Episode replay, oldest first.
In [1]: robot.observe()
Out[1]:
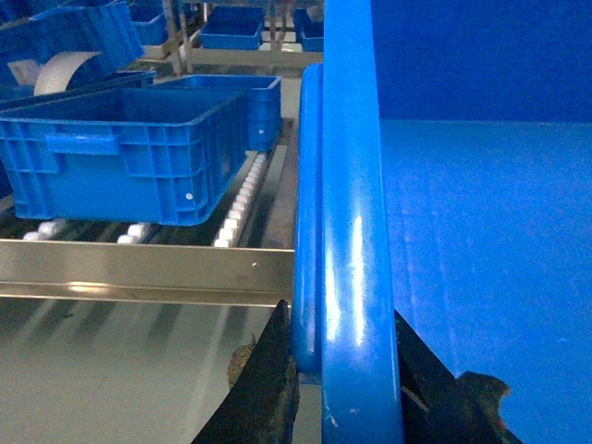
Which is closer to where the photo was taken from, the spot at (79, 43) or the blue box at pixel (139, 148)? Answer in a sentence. I'd say the blue box at pixel (139, 148).
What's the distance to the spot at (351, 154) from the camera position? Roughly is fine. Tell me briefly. 0.09 m or so.
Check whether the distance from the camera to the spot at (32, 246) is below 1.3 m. yep
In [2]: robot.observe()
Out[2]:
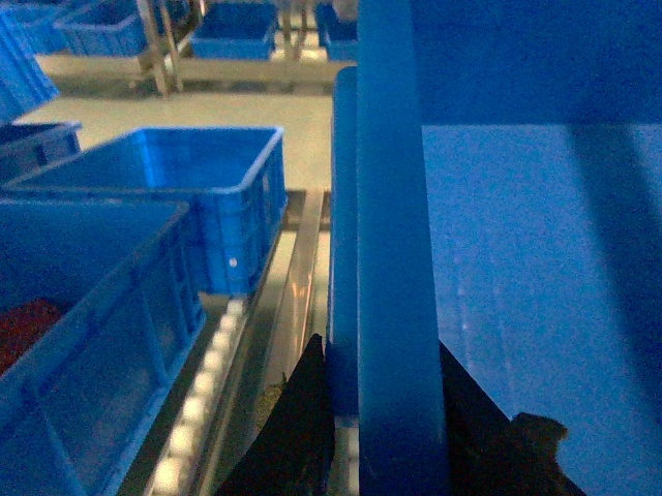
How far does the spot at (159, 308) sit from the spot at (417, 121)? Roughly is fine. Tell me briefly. Best guess: 0.40 m.
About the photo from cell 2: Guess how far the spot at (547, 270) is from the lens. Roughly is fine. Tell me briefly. 0.25 m from the camera.
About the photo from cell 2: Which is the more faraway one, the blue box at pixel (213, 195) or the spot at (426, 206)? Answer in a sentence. The blue box at pixel (213, 195) lies farther out.
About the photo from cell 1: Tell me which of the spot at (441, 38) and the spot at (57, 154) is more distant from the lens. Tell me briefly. Probably the spot at (57, 154).
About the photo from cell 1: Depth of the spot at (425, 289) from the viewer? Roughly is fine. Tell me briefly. Somewhere near 0.24 m.
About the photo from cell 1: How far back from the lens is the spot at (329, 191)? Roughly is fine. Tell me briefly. Roughly 0.09 m.
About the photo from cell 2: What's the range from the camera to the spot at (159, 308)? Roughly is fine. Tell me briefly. Maybe 0.43 m.
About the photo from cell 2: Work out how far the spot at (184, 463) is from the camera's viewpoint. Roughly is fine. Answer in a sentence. The depth is 0.39 m.
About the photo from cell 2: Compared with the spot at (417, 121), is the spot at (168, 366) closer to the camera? nope
